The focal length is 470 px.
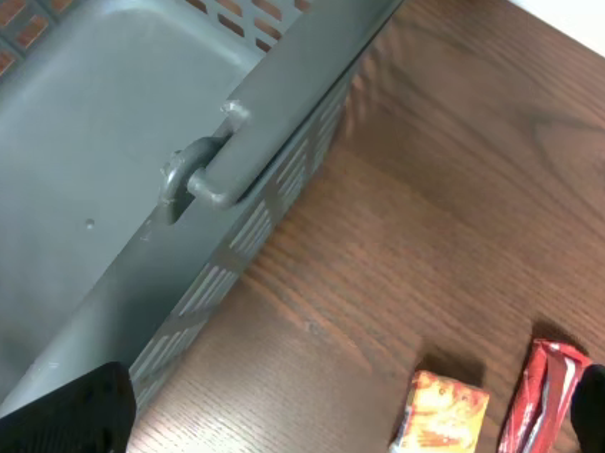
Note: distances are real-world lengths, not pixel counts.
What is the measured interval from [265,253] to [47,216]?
15.4 cm

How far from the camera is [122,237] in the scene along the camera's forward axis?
1.107 ft

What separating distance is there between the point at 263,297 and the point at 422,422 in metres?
0.149

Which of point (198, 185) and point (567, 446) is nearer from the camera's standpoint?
point (198, 185)

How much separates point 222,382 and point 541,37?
16.03 inches

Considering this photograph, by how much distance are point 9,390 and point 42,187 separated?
5.35 inches

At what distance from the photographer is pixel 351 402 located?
1.156 feet

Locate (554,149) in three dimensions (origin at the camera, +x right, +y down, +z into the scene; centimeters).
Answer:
(21.9, -6.7, 38.4)

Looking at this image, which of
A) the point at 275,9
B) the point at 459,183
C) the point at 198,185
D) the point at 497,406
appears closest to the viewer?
the point at 198,185

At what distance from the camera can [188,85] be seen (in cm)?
36.0

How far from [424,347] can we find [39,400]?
0.316 metres

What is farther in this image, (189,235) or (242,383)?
(242,383)

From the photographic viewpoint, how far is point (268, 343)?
0.364 meters

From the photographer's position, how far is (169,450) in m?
0.353

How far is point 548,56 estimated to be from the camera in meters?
0.401

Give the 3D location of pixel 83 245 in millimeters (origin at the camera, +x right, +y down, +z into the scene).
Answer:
(-150, 13, 337)

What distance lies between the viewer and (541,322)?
356 mm

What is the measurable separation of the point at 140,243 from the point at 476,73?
0.354m

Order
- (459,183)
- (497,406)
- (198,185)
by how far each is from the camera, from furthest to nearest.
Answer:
1. (459,183)
2. (497,406)
3. (198,185)

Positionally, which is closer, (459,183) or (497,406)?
(497,406)

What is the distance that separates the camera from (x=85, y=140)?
350mm

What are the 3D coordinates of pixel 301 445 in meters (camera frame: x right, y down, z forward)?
(0.000, 0.164, 0.349)

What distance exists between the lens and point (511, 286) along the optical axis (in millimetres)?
363
